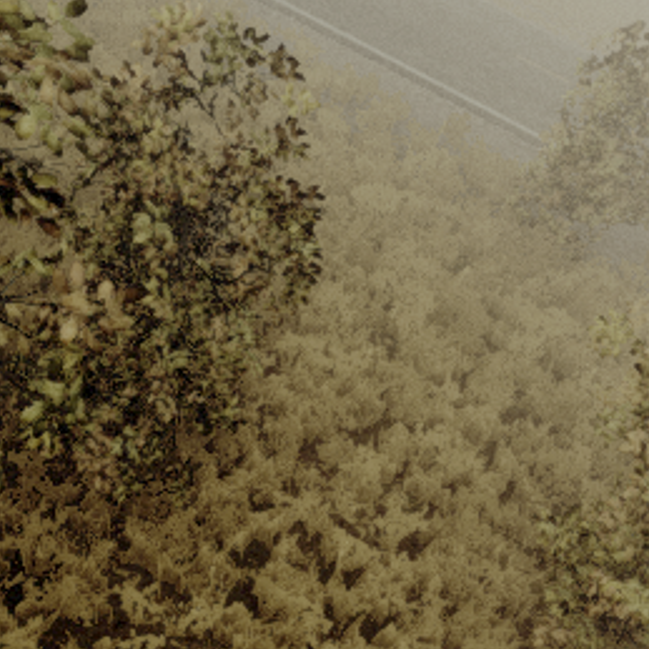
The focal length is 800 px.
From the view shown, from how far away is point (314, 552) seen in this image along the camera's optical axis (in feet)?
24.7

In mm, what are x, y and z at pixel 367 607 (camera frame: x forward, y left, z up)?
(6777, -366, -2477)

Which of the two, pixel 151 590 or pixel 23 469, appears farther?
pixel 23 469

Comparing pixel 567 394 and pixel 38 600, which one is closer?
pixel 38 600

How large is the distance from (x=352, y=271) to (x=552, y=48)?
521 inches

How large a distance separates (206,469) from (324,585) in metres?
1.55

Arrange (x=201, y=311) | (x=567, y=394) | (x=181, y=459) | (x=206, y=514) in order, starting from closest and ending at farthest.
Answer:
(x=201, y=311) → (x=181, y=459) → (x=206, y=514) → (x=567, y=394)

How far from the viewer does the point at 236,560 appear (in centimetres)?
719

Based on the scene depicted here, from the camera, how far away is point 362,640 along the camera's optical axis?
6.49 metres

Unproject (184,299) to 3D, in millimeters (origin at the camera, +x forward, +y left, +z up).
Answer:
(5753, 1005, 154)

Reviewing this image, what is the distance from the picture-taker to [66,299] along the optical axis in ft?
11.1

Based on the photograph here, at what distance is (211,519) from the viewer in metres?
7.07

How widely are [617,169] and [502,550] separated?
619 centimetres

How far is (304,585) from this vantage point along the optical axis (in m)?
6.56

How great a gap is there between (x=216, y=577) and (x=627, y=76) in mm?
8334

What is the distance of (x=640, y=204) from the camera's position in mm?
12110

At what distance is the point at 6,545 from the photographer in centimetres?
604

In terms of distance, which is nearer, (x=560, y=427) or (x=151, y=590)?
(x=151, y=590)

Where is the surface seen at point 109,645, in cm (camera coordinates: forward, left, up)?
(587, 163, -244)

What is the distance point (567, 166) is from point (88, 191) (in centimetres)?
685

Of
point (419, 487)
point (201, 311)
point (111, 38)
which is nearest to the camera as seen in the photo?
point (201, 311)

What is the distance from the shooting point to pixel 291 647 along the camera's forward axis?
6602 millimetres

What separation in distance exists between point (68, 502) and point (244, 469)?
5.26 ft
